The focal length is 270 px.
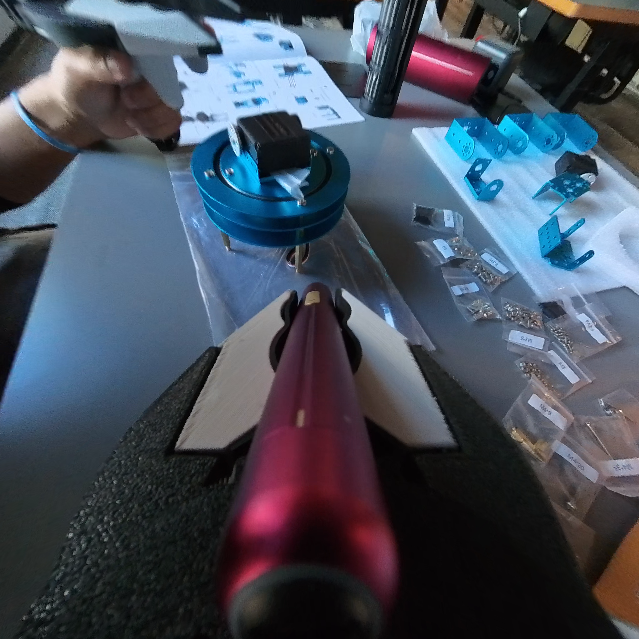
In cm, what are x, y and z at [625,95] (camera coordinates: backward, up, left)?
(-274.7, 230.0, -313.2)

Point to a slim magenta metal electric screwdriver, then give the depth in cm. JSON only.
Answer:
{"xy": [308, 432], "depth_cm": 5.0}

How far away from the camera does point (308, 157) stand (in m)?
0.197

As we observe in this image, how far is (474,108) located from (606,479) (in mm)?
558

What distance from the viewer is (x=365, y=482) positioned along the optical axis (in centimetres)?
4.5

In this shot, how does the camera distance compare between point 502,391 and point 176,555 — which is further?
point 502,391

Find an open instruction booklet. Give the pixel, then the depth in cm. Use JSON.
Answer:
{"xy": [276, 90], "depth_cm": 41.6}

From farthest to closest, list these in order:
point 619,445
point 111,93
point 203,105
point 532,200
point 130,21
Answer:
point 203,105 → point 532,200 → point 111,93 → point 619,445 → point 130,21

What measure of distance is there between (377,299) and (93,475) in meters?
0.237

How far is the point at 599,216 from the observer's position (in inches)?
13.35

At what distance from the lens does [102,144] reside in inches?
12.33

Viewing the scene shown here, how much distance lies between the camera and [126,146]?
31.7 cm

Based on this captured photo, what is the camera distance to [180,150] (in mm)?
324

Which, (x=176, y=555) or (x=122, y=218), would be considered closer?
(x=176, y=555)

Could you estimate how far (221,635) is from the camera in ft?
0.120

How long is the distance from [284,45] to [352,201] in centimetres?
39.5

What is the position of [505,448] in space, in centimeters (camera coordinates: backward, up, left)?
(-6.3, -3.0, -4.3)

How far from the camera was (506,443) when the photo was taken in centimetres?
6.4

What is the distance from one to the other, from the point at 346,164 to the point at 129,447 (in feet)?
0.754
